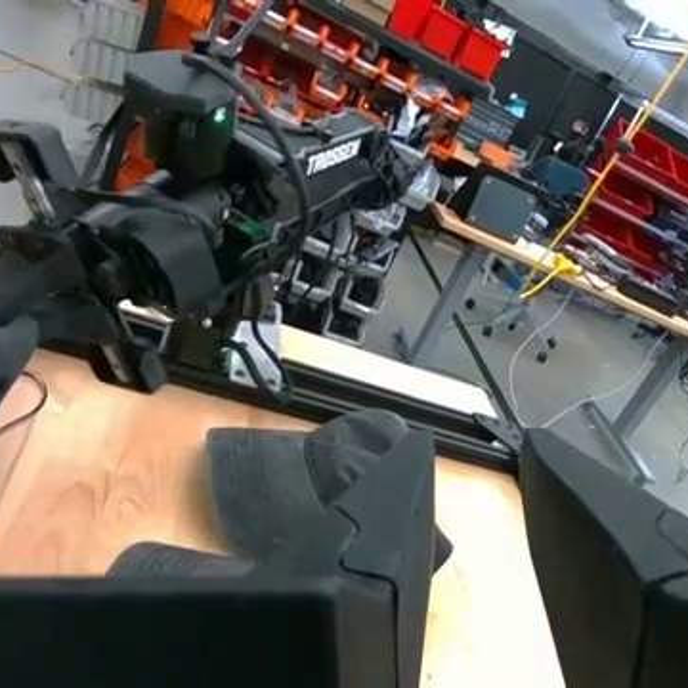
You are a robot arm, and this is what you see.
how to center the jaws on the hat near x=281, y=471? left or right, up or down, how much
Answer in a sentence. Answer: The offset is 11.1 cm to the left and 19.5 cm down.
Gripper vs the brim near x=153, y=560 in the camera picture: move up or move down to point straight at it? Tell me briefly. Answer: Down, in the image.
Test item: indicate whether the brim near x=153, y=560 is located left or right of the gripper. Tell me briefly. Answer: Left, as far as I can tell.
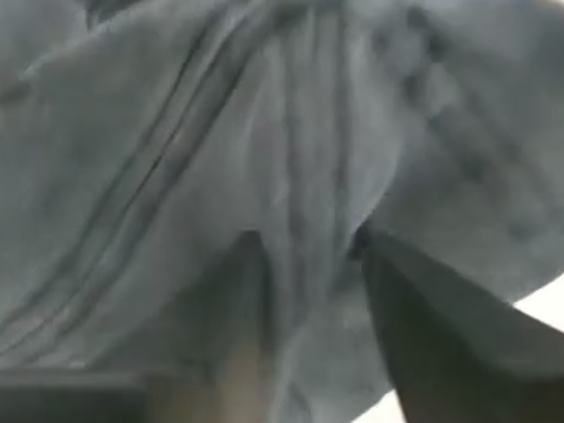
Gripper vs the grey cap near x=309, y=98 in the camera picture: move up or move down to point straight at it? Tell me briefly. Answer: Up, in the image.
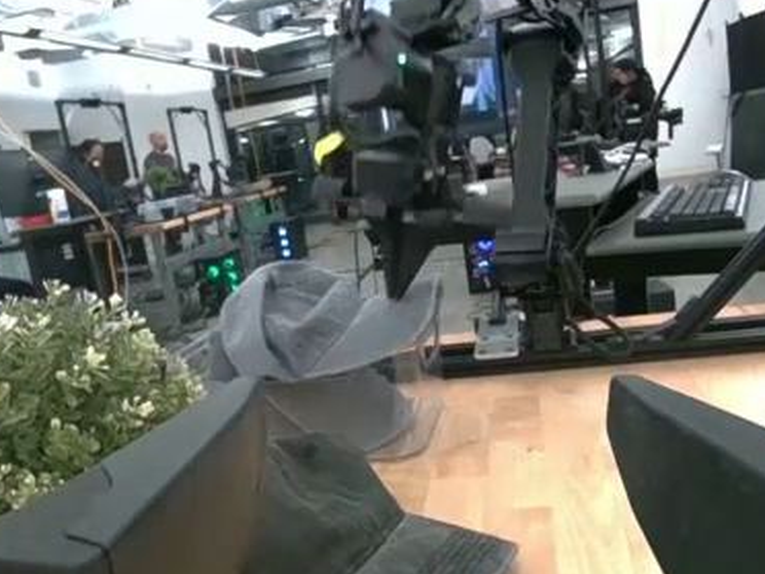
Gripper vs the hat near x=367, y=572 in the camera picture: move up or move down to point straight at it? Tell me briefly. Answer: Down, in the image.
